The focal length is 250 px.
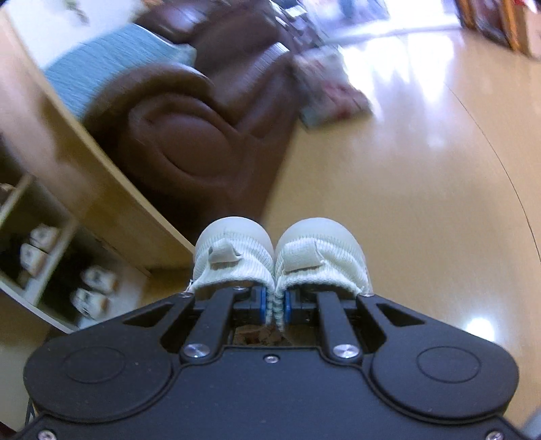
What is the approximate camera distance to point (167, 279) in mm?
676

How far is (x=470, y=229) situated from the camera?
1.286ft

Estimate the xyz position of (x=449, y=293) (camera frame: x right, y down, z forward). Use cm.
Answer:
(31.5, 11.7, 34.6)

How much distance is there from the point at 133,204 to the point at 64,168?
6.83 inches

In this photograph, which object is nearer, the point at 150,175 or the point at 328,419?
the point at 328,419

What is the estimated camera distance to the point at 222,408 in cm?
4.0

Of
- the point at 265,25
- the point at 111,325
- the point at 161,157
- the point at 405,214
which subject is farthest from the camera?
the point at 265,25

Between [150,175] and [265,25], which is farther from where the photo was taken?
[265,25]

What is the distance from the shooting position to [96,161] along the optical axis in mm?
319

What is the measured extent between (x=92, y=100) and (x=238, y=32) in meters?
0.830

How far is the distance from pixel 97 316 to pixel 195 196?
1.466 ft

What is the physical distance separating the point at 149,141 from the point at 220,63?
0.701 meters

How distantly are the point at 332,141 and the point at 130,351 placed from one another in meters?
0.852

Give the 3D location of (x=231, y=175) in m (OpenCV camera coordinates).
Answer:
(-0.072, -0.095, 0.463)

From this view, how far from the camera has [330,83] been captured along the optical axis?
803 millimetres

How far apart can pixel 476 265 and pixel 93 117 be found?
0.684 meters

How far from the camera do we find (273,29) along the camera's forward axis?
2.546ft

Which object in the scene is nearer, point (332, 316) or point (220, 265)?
point (332, 316)

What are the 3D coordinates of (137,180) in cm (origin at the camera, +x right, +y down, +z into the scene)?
(-21.3, -7.4, 36.4)

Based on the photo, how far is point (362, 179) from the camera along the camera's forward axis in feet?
2.048

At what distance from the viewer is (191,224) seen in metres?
0.461

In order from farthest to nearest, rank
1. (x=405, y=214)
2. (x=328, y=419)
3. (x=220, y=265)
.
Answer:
(x=405, y=214) > (x=220, y=265) > (x=328, y=419)

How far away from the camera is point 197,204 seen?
1.415 ft
